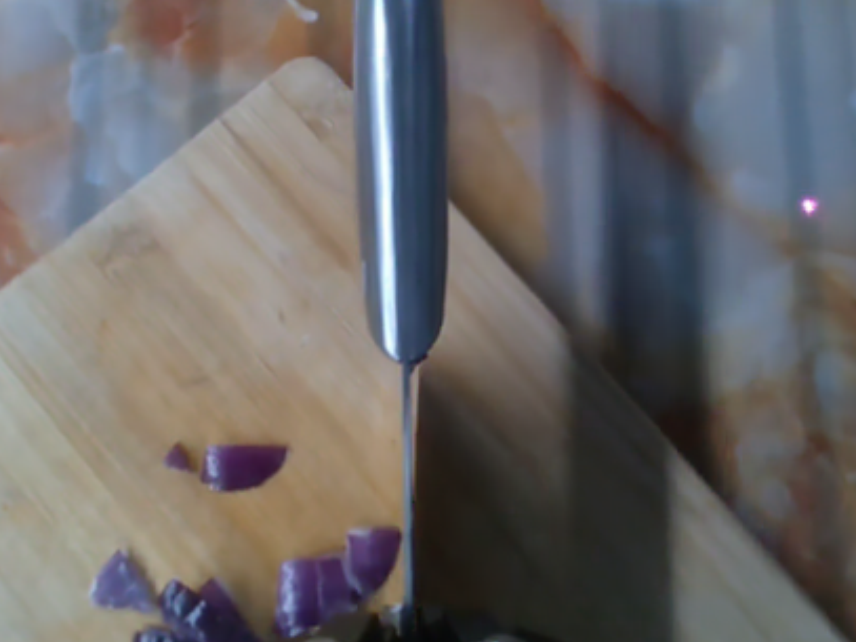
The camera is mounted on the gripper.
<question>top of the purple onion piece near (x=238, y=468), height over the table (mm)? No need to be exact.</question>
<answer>19 mm.</answer>
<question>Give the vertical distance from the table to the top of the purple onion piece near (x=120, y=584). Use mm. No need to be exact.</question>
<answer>19 mm.</answer>
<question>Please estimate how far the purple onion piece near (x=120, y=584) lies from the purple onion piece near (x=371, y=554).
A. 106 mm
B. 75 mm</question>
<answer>B</answer>
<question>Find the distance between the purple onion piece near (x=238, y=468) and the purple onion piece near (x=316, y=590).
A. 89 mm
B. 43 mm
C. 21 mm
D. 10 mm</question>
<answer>B</answer>
